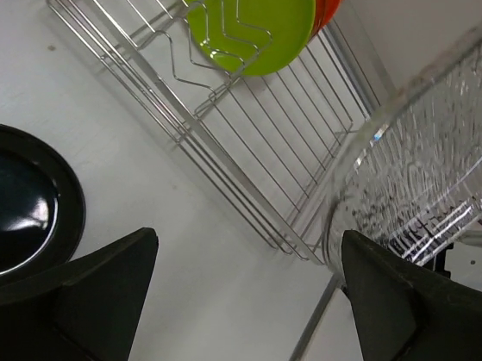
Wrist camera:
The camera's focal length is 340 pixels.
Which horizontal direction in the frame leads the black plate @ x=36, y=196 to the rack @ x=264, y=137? Right
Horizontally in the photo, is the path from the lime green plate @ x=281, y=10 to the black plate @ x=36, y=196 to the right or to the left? Left
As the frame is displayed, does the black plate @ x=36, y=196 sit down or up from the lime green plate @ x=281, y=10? Down
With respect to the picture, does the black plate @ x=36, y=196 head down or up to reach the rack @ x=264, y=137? Up
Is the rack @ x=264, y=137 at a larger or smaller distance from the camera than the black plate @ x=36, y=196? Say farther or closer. Farther
